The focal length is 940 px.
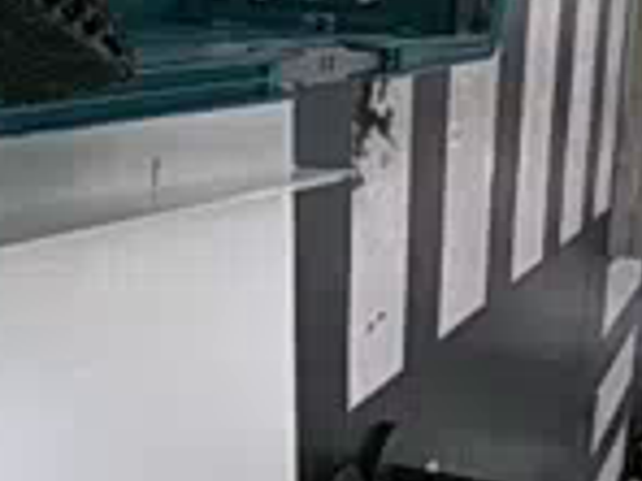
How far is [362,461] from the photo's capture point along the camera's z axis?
2.505 metres

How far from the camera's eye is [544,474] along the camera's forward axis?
442.4 cm

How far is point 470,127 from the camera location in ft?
9.623

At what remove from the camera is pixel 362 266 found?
236.4 centimetres

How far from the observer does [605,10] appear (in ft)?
14.109

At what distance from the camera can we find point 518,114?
336.3cm

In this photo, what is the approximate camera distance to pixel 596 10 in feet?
13.571

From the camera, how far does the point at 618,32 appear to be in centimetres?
460.5

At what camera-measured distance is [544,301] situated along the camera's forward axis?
3.992 metres
